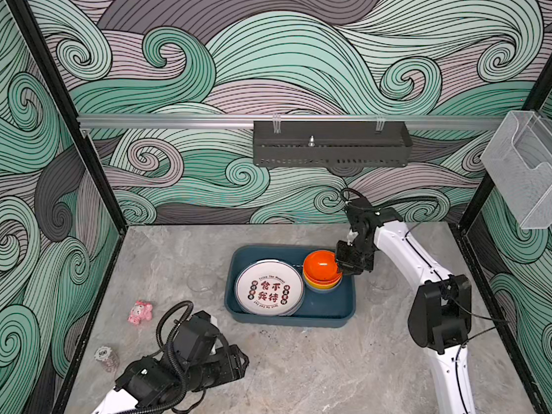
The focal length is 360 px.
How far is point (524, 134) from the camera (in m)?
0.959
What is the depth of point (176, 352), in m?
0.582
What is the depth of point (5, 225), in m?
0.753
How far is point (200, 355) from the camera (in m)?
0.598
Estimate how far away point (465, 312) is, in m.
0.639
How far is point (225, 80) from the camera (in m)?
0.918
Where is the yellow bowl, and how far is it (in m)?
(317, 287), 1.024 m
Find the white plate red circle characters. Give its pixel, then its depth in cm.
(271, 287), 104.4 cm
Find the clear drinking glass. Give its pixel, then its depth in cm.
(202, 285), 104.6 cm
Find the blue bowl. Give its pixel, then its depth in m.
(312, 288), 1.027 m
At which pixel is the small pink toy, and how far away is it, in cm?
(141, 310), 98.5 cm
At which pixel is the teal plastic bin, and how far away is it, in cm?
(265, 283), 105.5 cm
